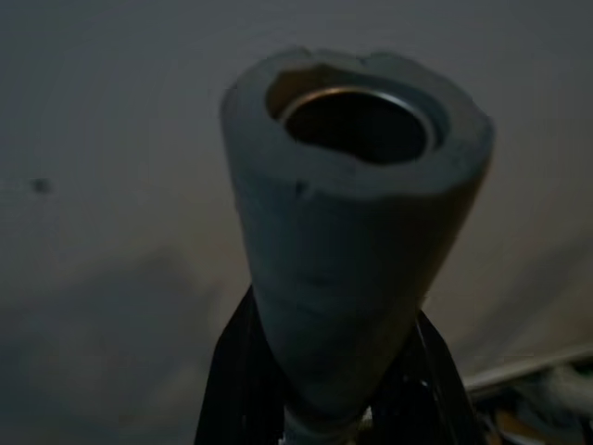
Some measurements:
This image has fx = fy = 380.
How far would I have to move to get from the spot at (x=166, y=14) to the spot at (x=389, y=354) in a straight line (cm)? About 20.2 cm.
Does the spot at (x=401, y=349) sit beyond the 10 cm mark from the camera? no
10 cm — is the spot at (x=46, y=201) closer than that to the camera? no
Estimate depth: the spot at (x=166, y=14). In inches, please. Around 7.7 in.
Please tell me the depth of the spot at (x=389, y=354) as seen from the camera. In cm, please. That's 6.8 cm.
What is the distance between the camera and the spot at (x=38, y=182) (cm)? The spot at (x=38, y=182) sits about 25.0 cm away.
